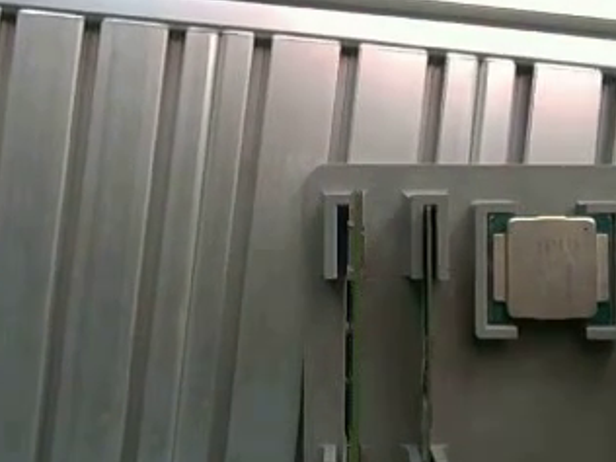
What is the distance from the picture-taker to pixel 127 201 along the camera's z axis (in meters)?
0.351

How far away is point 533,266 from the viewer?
325 millimetres

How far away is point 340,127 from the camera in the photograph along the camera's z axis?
1.149 ft

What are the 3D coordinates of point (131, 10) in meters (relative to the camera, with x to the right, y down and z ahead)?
(-0.081, -0.102, 0.351)

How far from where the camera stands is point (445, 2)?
348 mm

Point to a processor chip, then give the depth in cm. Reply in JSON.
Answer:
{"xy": [550, 268], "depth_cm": 32.5}

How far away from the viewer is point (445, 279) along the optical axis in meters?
0.339

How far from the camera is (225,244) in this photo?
0.350m

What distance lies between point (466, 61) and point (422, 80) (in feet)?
0.073

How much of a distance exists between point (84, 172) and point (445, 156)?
16.5 centimetres

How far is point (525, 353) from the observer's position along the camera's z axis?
1.111ft

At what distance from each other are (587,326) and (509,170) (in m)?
0.075

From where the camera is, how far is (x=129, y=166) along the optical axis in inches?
13.83

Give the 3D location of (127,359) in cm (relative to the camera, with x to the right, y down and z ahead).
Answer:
(-8.2, 5.8, 35.1)

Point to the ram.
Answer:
(355,379)

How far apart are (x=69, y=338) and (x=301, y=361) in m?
0.106

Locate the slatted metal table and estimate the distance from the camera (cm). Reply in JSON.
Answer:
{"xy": [43, 322], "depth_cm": 35.2}
